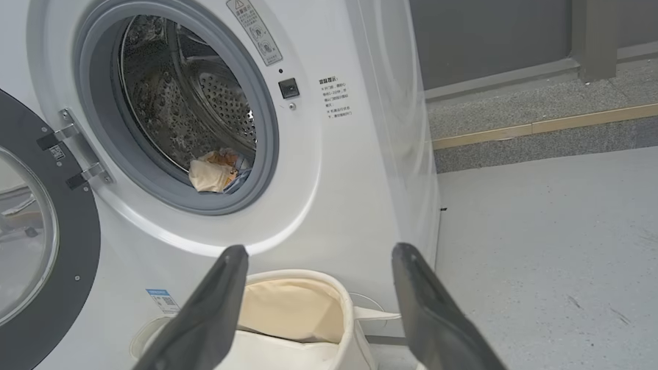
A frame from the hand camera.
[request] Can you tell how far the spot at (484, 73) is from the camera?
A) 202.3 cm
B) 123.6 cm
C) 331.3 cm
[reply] B
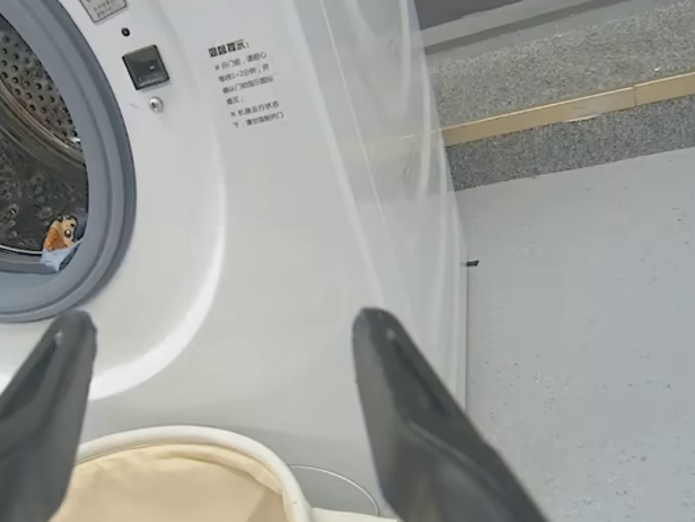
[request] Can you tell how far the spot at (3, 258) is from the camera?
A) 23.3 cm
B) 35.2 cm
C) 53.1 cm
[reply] C
